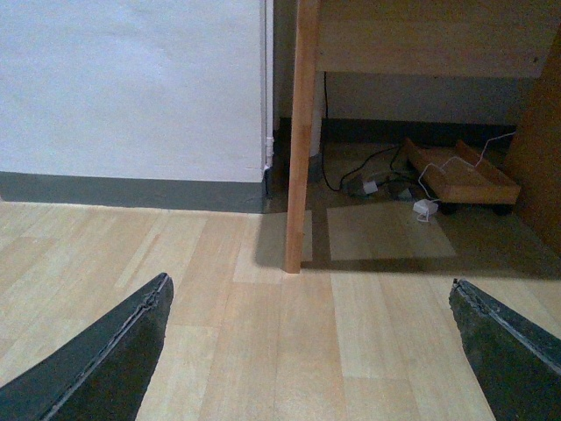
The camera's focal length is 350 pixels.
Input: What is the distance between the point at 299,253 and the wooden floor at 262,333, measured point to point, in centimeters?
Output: 19.9 centimeters
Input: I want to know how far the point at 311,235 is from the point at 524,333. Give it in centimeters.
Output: 95.9 centimeters
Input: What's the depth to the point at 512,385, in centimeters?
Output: 7.8 centimeters
